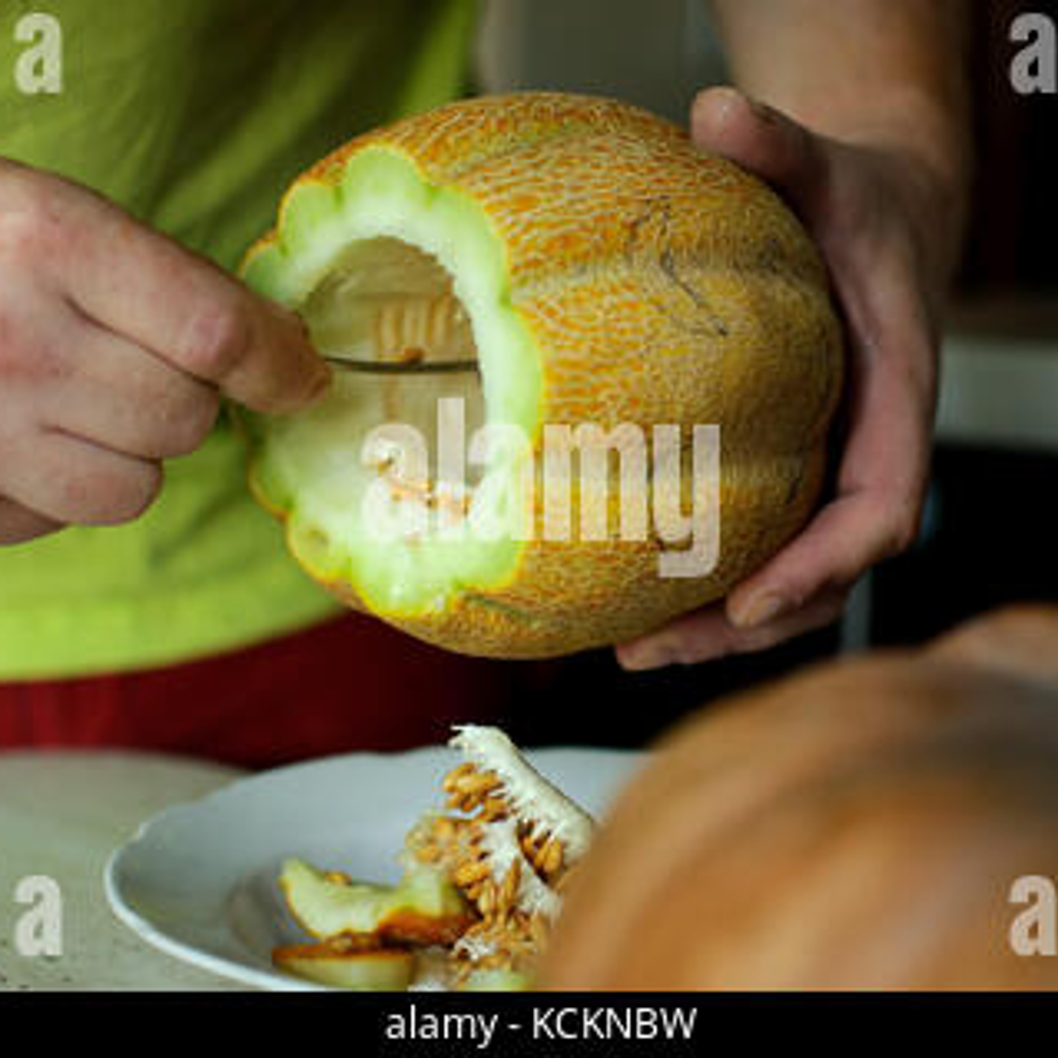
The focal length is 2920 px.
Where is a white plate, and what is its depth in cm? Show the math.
Pixel: (306, 820)
Endpoints: (114, 907), (638, 754)
Apparent span = √((638 - 114)² + (907 - 754)²) = 546 px
Real span ≈ 15.5 cm
Depth = focal length × real span / apparent span = 2920 × 15.5 / 546 = 82.9 cm
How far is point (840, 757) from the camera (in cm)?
53.7
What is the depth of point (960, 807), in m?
0.52
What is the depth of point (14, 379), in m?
0.76
